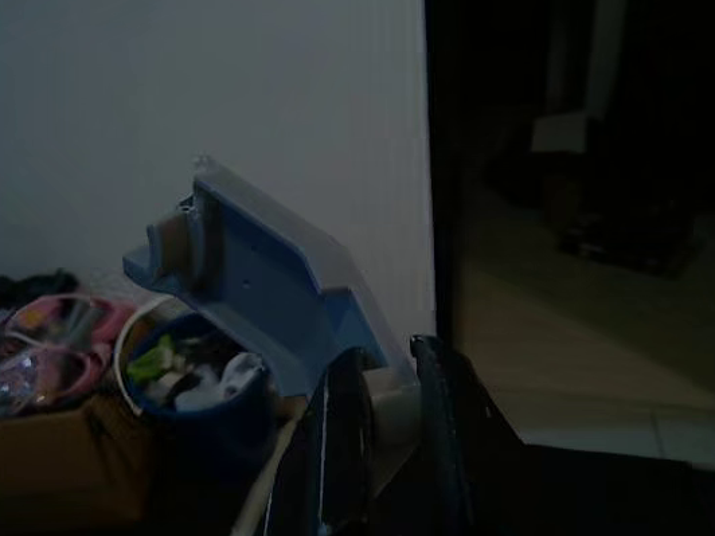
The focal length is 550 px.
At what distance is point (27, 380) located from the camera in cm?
94.2

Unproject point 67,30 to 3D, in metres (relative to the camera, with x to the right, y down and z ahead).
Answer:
(-0.462, -0.380, 0.875)

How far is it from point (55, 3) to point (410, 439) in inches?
39.51

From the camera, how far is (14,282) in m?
1.161

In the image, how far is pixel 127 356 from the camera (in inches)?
40.29

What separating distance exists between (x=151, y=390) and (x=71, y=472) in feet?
0.609

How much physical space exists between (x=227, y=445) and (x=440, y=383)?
100.8 centimetres

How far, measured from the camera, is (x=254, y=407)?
1012mm

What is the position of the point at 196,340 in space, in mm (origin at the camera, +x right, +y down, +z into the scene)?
(-315, 143, 1068)

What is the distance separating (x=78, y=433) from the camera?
0.897 meters

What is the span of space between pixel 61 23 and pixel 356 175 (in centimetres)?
52.8

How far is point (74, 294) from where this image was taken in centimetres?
108.1

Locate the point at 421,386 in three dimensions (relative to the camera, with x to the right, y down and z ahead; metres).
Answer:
(0.011, 0.020, 0.094)

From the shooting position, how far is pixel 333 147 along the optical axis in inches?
35.51

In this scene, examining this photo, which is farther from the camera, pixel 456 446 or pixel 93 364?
pixel 93 364

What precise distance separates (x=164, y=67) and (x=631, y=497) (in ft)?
3.455

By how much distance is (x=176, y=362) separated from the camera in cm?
103.6

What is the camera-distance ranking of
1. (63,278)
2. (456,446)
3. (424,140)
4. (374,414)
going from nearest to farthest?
(456,446), (374,414), (424,140), (63,278)

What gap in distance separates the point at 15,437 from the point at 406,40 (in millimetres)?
883

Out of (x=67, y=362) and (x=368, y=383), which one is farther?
(x=67, y=362)

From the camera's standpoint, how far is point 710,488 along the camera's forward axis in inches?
36.55

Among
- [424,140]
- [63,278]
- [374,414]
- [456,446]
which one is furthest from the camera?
[63,278]
